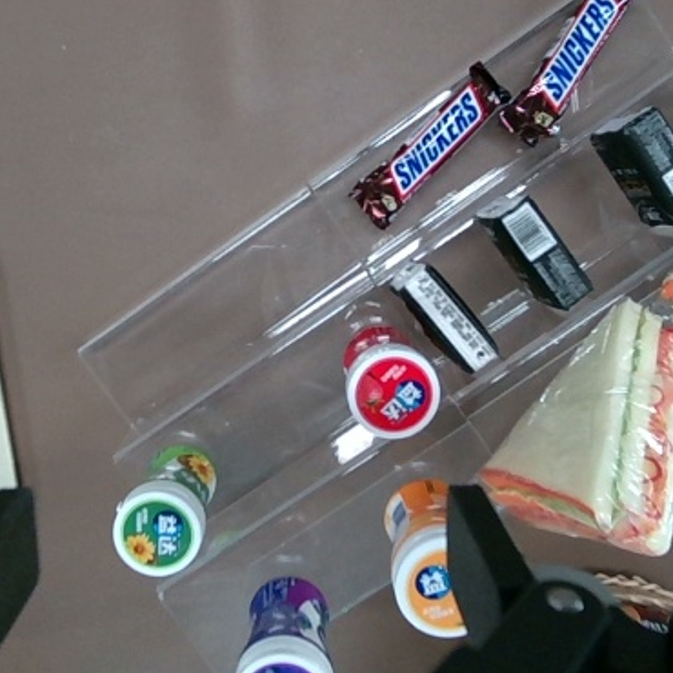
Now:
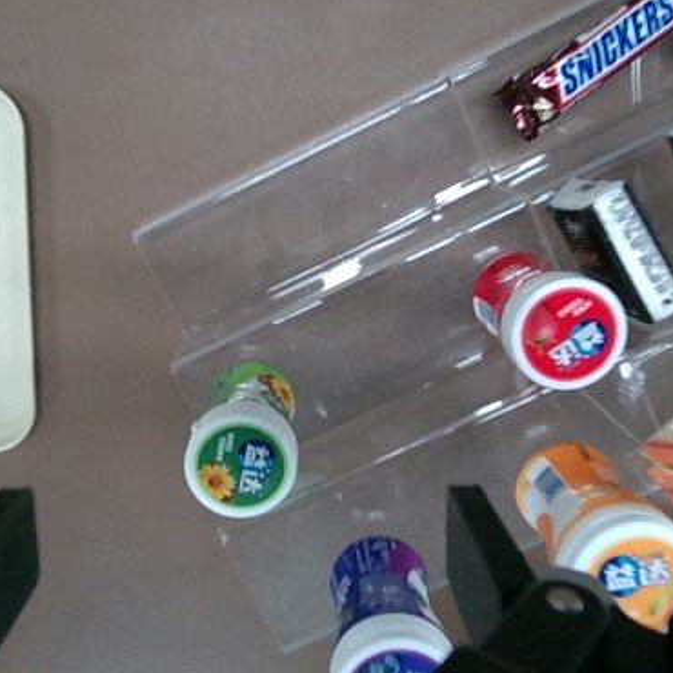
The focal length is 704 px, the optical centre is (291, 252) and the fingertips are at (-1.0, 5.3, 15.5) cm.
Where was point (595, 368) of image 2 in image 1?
[419, 418]
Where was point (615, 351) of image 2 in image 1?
[433, 403]
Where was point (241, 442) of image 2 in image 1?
[153, 515]
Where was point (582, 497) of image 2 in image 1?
[409, 523]
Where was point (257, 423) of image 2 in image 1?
[164, 497]
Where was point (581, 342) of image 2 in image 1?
[404, 399]
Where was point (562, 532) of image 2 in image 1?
[395, 552]
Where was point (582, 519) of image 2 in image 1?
[406, 540]
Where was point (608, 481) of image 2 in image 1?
[436, 507]
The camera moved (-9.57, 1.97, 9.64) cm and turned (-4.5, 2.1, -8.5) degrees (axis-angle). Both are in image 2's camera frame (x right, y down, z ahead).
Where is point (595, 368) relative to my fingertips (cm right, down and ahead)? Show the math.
Same point in image 1: (419, 418)
Lens distortion: small
Corrected for the turn = (419, 418) rotated by (4.5, -2.1, 8.5) degrees = (369, 375)
Disparity in x = 369 - 595 = -226 px
Pixels from centre = 369 - 291 = 78 px
Depth = (focal length × move right - pixels from centre × move ahead) / disparity = (704 × (-9.57) - 78 × 9.64) / (-226) = (-6737.28 - 751.92) / (-226) = -7489.2 / (-226) = 33.1 cm
Right of the camera = (x - centre x) × depth / focal length = (595 - 291) × 33.1 / 704 = 14.3 cm
Down from the camera = (y - centre y) × depth / focal length = (368 - 252) × 33.1 / 704 = 5.5 cm
From the fingertips = (right, down, depth) - fingertips = (14.3, 5.5, 33.1) - (-1.0, 5.3, 15.5) = (15.3, 0.2, 17.6) cm
Would the fingertips close on that exact spot? no
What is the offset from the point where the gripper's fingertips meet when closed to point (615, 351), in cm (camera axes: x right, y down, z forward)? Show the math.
Same point in image 1: (433, 403)
Lens distortion: small
Corrected for the turn = (433, 403) rotated by (4.5, -2.1, 8.5) degrees = (385, 362)
Disparity in x = 385 - 615 = -230 px
Pixels from centre = 385 - 291 = 94 px
Depth = (focal length × move right - pixels from centre × move ahead) / disparity = (704 × (-9.57) - 94 × 9.64) / (-230) = (-6737.28 - 906.16) / (-230) = -7643.44 / (-230) = 33.2 cm
Right of the camera ≈ 15.5 cm
Down from the camera ≈ 4.8 cm
From the fingertips = (right, down, depth) - fingertips = (15.5, 4.8, 33.2) - (-1.0, 5.3, 15.5) = (16.5, -0.5, 17.7) cm
Would the fingertips close on that exact spot? no
